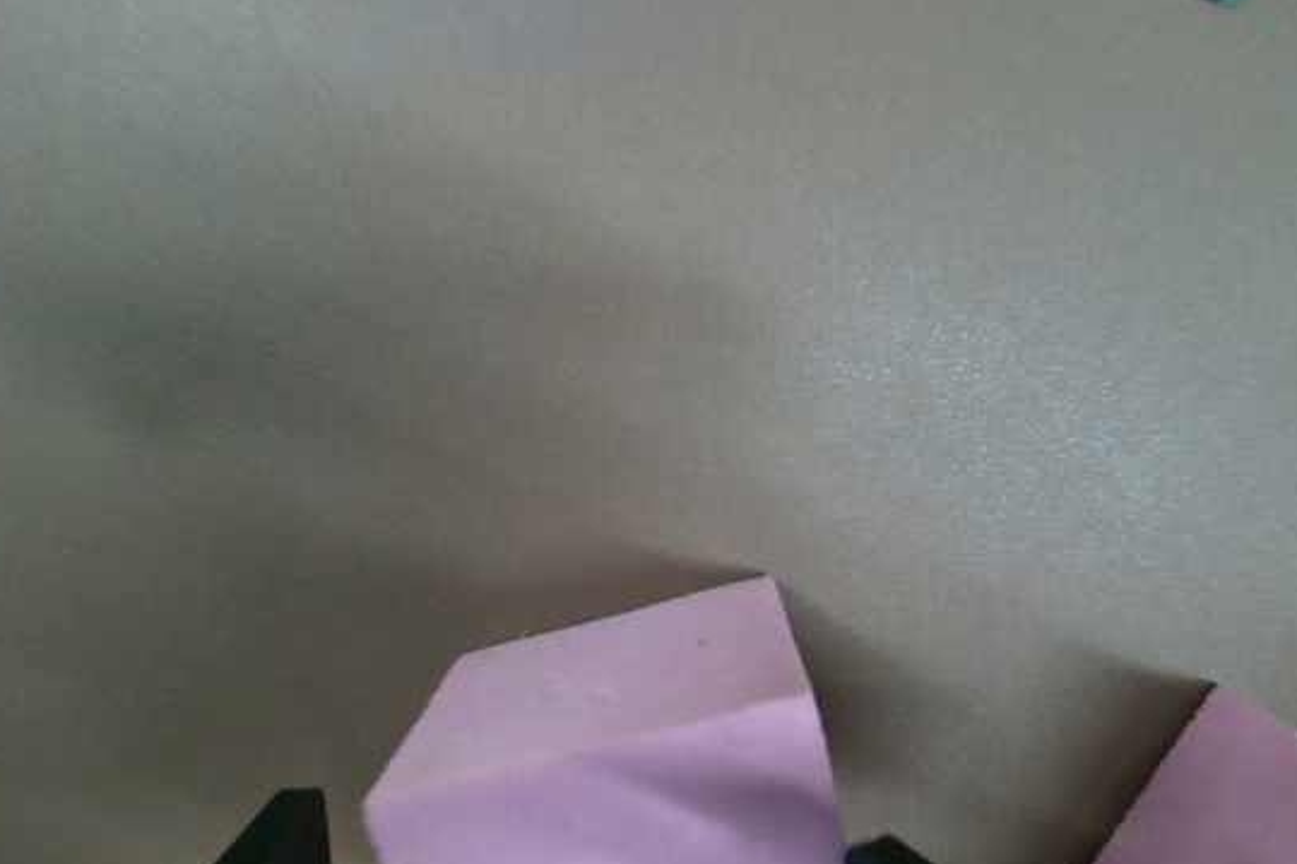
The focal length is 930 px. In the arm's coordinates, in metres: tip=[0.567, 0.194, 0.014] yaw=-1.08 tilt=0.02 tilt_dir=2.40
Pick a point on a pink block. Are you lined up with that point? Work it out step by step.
Pink block: at (614, 845)
Spot straight below the gripper: (603, 799)
Offset right in the picture ≈ 0.005 m
Offset up in the picture ≈ 0.016 m (measured in the arm's xy plane; from this camera angle, the point appears below the landing spot)
Picture right, in the arm's axes = (cos(yaw), sin(yaw)) = (cos(-1.08), sin(-1.08)) = (0.471, -0.882)
Picture up, in the arm's axes = (-sin(yaw), cos(yaw)) = (0.882, 0.471)
Move = offset right · picture right + offset up · picture up = 0.005 · (0.471, -0.882) + 0.016 · (0.882, 0.471) = (0.016, 0.003) m
Goal = tip + move = (0.567, 0.194) + (0.016, 0.003) = (0.583, 0.197) m
Distance to move = √(0.016² + 0.003²) = 0.016 m
Lined up (within 0.02 m)? 0.016 < 0.02, so yes
